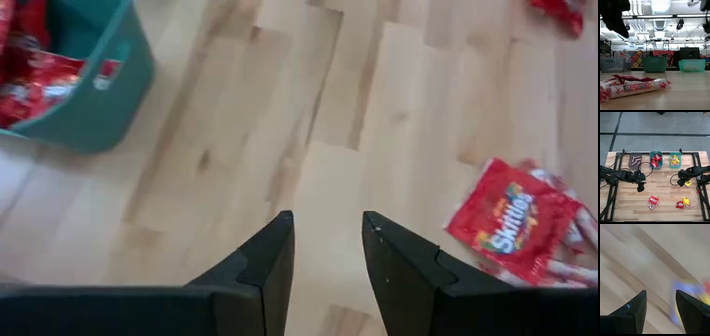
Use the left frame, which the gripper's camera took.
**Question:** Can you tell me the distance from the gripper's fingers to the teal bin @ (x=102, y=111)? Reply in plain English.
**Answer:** About 21 centimetres.

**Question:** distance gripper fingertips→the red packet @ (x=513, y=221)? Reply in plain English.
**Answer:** Something like 21 centimetres.

